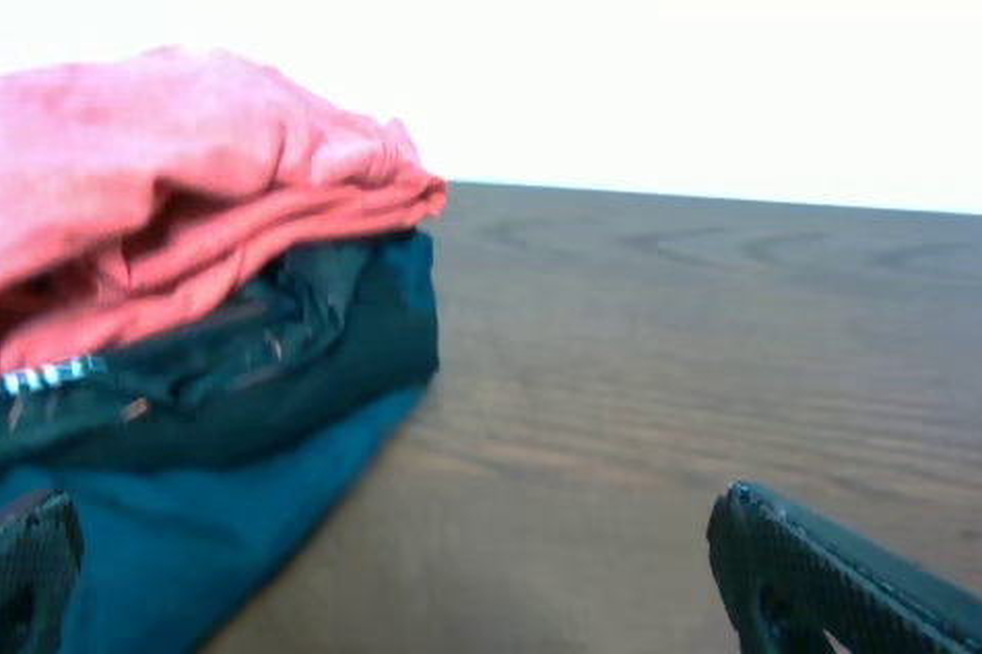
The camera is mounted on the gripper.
To bring the jaws onto the navy garment located at <194, 531> vertically in the wrist view, the gripper should travel 4.2 in down.
The hand-frame displacement from the fingertips to the cloth located at <102, 186> is 3.8 in to the left, 0.2 in up and 5.4 in forward.
Measured along the approach axis, the fingertips are short of the navy garment located at <194, 531> by 3.9 in.
Relative to the gripper, the navy garment located at <194, 531> is on the left.
